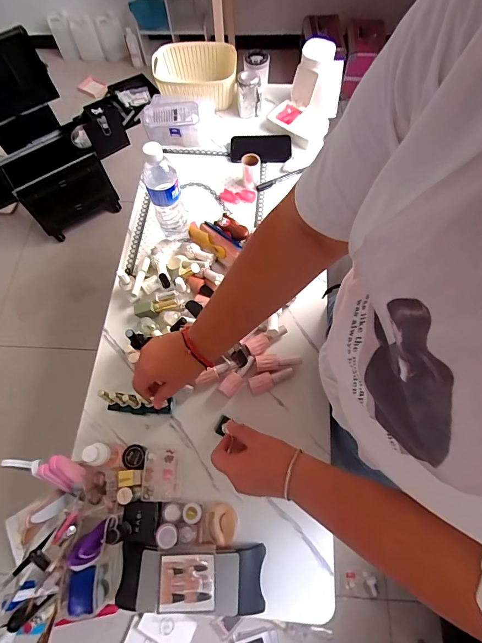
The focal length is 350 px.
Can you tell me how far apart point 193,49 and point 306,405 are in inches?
36.71

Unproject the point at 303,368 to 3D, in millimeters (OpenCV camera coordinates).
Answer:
(114, 85, 643)

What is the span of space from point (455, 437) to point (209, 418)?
0.46m

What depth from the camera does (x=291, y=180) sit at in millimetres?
839

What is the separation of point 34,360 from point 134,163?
36.87 inches

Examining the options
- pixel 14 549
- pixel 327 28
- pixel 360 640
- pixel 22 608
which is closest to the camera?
pixel 22 608

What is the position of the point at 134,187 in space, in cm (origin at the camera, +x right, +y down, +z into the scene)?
(-50.7, -63.9, 167.0)

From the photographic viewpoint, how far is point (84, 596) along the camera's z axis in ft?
1.57

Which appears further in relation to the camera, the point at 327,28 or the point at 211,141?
the point at 327,28

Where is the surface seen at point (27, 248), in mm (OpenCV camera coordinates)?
(-977, -338, 1611)

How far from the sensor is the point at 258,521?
57.0cm

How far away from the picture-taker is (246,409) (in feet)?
2.08

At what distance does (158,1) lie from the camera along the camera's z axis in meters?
1.84

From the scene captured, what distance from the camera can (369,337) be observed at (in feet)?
1.22

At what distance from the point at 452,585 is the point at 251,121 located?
0.99 meters

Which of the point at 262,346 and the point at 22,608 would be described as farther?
the point at 262,346

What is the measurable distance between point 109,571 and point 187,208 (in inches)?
27.64

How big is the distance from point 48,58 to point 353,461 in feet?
9.04

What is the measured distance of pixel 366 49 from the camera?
5.766ft

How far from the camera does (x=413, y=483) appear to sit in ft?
1.13

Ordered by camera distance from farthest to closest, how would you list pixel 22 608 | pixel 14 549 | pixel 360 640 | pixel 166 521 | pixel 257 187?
pixel 14 549 → pixel 360 640 → pixel 257 187 → pixel 166 521 → pixel 22 608

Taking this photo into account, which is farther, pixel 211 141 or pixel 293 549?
pixel 211 141

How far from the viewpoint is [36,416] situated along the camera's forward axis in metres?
1.30
